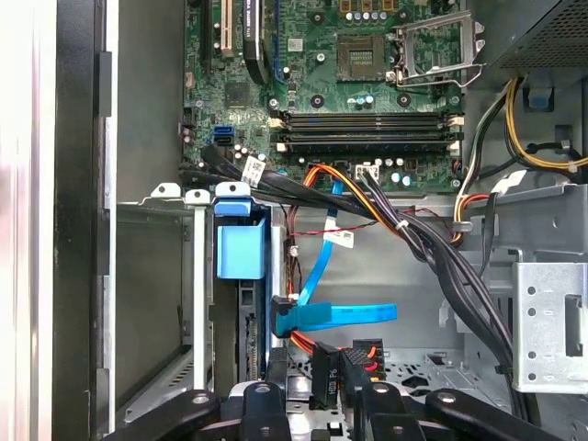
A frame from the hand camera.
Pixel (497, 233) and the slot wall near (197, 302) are 0.21 meters apart.
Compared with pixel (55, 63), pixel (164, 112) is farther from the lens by 0.11 meters.
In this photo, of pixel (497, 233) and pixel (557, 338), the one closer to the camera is pixel (557, 338).
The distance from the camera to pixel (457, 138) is 0.29 meters.
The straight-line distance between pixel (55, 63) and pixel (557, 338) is 0.27 meters.
